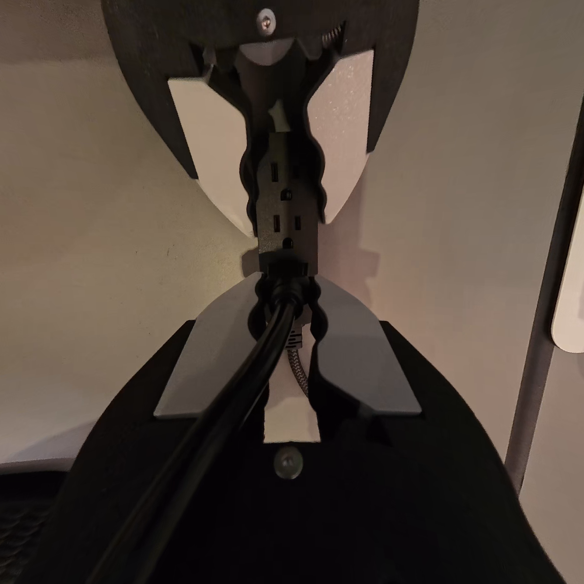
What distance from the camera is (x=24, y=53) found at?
0.463ft

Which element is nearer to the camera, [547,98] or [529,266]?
[547,98]

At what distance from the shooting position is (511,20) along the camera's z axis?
0.150 metres

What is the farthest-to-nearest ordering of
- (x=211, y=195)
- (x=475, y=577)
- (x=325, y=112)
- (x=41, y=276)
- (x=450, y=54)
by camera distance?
(x=41, y=276) → (x=450, y=54) → (x=211, y=195) → (x=325, y=112) → (x=475, y=577)

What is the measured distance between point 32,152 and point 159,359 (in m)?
0.180

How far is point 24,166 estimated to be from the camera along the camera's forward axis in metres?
0.156

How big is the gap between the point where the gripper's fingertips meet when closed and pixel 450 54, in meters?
0.174

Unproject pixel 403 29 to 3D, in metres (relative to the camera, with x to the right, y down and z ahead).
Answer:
(0.038, -0.090, 0.084)

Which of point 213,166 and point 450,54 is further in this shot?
point 450,54

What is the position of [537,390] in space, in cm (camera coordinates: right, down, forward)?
(22.6, 9.1, 22.6)

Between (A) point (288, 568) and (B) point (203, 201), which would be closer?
(A) point (288, 568)

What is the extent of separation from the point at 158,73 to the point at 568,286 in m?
0.297

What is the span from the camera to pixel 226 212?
5.51 inches

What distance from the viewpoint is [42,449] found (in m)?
0.212

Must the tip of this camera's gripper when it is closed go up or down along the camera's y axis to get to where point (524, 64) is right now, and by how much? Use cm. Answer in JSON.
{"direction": "up", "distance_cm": 13.9}

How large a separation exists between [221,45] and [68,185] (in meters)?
0.149

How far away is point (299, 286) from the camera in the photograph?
0.112 meters

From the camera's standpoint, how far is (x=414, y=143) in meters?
0.166

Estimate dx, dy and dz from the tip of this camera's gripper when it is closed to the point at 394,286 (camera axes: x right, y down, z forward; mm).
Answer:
(82, 2, 47)

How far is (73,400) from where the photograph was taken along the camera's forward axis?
0.662 ft

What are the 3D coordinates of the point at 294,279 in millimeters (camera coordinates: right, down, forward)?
(1, -6, 116)

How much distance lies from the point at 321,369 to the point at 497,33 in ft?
0.758

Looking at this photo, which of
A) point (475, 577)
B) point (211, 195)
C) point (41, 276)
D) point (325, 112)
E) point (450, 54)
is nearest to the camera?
point (475, 577)

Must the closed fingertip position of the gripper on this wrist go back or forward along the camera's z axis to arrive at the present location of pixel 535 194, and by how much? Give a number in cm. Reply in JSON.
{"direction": "forward", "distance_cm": 3.3}

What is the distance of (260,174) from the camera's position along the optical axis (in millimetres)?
143

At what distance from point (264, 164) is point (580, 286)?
26.2 cm

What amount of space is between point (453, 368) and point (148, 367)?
23.6cm
